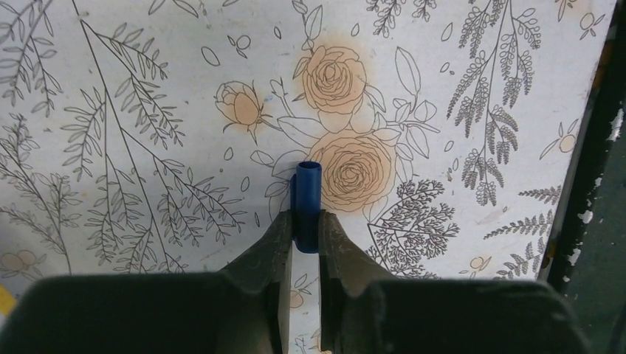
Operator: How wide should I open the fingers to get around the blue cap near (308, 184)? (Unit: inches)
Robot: Roughly 0.5 in.
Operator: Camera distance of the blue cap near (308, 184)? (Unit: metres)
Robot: Roughly 0.135 m.
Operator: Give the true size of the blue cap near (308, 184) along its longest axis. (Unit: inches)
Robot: Roughly 1.7 in.
